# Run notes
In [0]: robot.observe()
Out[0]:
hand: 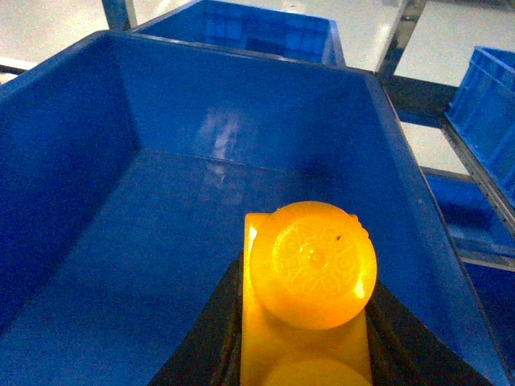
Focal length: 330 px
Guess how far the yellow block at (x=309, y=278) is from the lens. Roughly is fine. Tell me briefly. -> Looks like 0.07 m.
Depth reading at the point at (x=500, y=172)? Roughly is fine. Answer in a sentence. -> That's 0.61 m.
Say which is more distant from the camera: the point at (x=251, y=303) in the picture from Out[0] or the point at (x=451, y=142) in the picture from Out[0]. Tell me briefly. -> Probably the point at (x=451, y=142) in the picture from Out[0].
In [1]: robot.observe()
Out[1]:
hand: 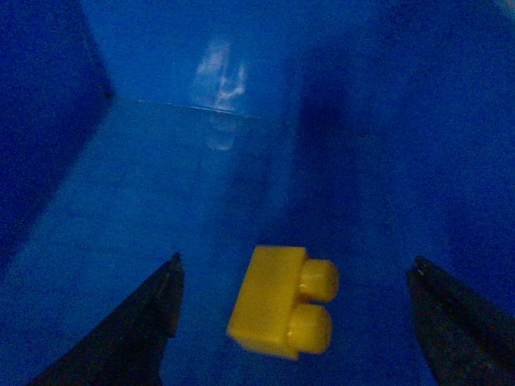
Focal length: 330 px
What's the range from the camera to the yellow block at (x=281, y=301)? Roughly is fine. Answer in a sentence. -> The depth is 0.19 m.
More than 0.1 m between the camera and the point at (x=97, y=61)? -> yes
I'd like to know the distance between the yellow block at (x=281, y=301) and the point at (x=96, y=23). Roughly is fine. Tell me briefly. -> Close to 0.30 m.
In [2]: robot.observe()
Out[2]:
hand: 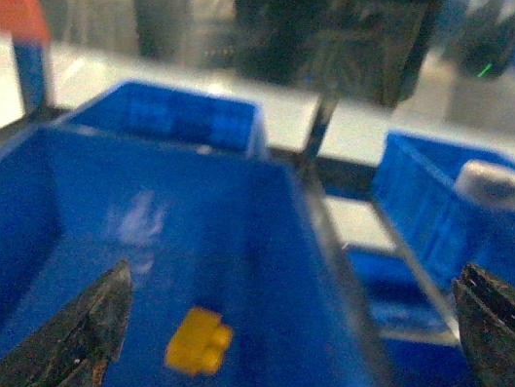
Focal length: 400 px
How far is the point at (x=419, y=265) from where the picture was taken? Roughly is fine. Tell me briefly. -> Roughly 0.78 m.
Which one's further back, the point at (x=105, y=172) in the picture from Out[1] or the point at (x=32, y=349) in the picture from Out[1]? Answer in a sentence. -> My answer is the point at (x=105, y=172) in the picture from Out[1].
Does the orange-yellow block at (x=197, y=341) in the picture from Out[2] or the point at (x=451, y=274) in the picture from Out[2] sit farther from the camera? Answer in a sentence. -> My answer is the point at (x=451, y=274) in the picture from Out[2].
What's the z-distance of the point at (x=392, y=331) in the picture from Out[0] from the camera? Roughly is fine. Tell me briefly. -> Roughly 0.07 m.
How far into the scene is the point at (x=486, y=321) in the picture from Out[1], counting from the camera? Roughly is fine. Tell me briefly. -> Approximately 0.07 m.
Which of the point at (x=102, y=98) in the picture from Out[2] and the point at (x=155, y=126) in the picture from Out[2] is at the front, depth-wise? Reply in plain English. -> Going with the point at (x=102, y=98) in the picture from Out[2].
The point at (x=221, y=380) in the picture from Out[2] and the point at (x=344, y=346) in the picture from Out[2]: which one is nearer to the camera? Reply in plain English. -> The point at (x=344, y=346) in the picture from Out[2], it seems.
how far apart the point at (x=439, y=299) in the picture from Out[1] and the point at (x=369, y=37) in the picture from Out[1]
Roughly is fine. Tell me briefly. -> Looks like 0.28 m.
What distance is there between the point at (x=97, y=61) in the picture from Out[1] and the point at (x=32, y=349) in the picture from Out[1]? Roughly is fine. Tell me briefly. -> About 0.26 m apart.
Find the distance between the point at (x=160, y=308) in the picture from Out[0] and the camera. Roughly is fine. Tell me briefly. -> Roughly 0.33 m from the viewpoint.
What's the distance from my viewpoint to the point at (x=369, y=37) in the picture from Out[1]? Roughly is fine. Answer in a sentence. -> It's roughly 0.30 m from the lens.
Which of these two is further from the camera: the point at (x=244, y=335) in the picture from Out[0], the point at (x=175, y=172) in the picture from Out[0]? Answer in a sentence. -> The point at (x=175, y=172) in the picture from Out[0] is the farther one.
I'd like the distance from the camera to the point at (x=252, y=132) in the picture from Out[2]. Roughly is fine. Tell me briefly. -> Roughly 0.87 m.
